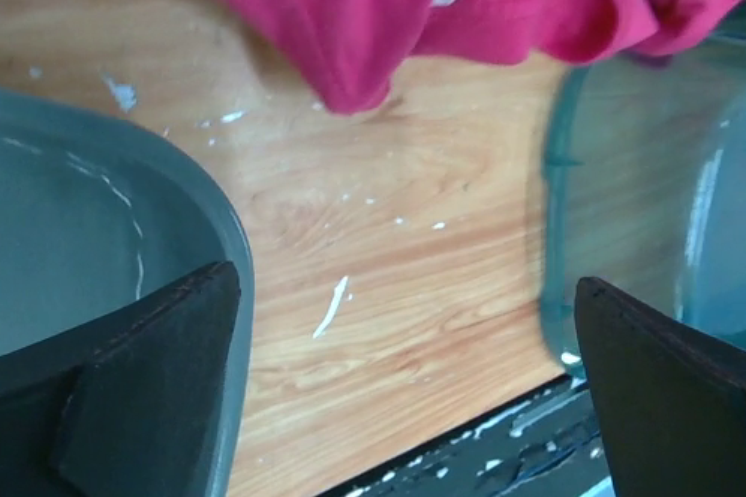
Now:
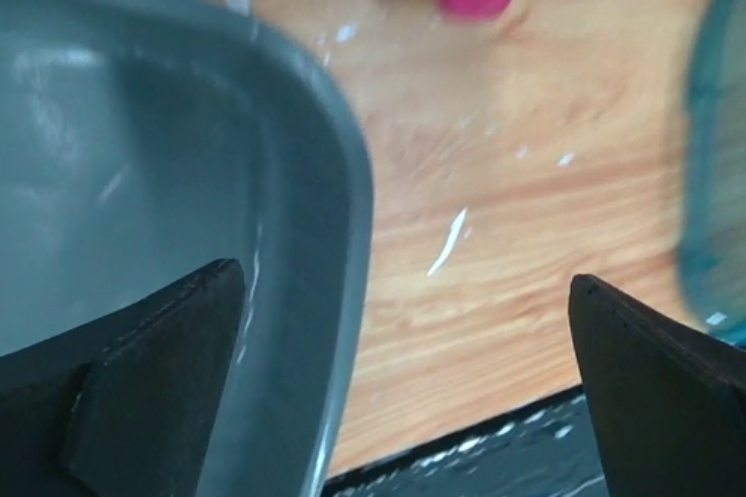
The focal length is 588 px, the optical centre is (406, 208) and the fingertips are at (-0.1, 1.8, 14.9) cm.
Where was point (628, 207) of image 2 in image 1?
[495, 264]
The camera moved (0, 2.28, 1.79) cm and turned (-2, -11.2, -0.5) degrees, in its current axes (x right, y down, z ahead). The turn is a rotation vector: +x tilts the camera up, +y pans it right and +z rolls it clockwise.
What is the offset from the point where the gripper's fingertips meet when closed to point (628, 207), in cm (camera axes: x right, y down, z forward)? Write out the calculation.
Same point in image 1: (495, 264)
Lens distortion: small
Without the rotation = (495, 264) rotated by (2, 11.2, 0.5) degrees = (617, 247)
Parallax in y = 247 - 207 = 40 px
Pixels from centre = 247 - 208 = 39 px
Depth = (focal length * move down - pixels from centre * move ahead) / parallax = (588 * 2.28 - 39 * 1.79) / 40 = (1340.64 - 69.81) / 40 = 1270.83 / 40 = 31.8 cm
Right of the camera = (x - centre x) * depth / focal length = (628 - 406) * 31.8 / 588 = 12.0 cm
Down from the camera = (y - centre y) * depth / focal length = (207 - 208) * 31.8 / 588 = -0.1 cm
Offset = (right, down, depth) - fingertips = (12.0, -0.1, 31.8) - (-0.1, 1.8, 14.9) = (12.1, -1.9, 16.9) cm
Between the fingers? no
